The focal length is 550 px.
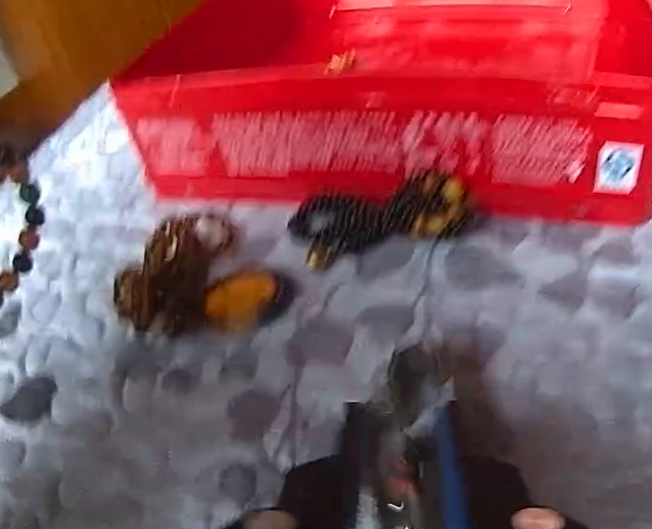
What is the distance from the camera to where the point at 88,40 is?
1.443 m

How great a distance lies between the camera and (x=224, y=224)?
0.819ft

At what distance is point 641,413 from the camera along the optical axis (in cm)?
14.6

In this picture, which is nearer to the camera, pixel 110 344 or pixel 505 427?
pixel 505 427

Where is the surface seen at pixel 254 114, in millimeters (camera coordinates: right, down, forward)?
(-30, -61, 218)

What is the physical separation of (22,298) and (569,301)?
25.4 centimetres

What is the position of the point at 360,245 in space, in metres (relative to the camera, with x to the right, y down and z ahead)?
(0.014, -0.008, 0.222)

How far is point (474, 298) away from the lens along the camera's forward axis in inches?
7.63

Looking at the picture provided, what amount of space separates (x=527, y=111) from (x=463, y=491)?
0.141m

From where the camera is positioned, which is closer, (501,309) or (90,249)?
(501,309)

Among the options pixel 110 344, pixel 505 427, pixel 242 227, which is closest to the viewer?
pixel 505 427

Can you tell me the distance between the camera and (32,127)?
5.435 ft

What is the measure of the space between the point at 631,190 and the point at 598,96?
0.045m

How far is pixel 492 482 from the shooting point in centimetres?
8.6

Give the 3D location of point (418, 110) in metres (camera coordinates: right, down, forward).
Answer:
(0.033, -0.057, 0.194)

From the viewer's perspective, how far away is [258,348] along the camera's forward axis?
19.9cm

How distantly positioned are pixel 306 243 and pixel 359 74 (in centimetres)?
7.5

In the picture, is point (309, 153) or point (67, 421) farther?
point (309, 153)

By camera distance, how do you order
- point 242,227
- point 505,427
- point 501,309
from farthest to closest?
1. point 242,227
2. point 501,309
3. point 505,427

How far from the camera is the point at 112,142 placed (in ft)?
1.128

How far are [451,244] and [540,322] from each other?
2.02 inches

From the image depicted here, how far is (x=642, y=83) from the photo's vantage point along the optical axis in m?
0.156

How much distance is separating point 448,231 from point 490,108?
0.167 ft
